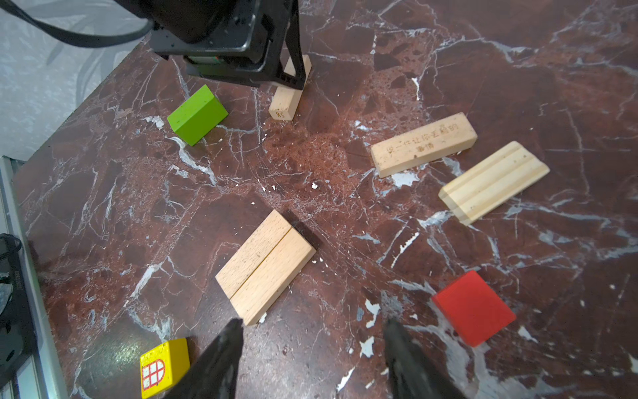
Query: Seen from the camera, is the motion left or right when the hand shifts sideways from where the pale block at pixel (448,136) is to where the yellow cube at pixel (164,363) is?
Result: left
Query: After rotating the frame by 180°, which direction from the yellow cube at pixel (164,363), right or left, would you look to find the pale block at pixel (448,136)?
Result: left
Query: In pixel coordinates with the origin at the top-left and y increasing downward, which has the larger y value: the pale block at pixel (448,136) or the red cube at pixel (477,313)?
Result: the red cube
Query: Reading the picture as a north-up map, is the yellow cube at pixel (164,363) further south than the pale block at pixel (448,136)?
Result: yes
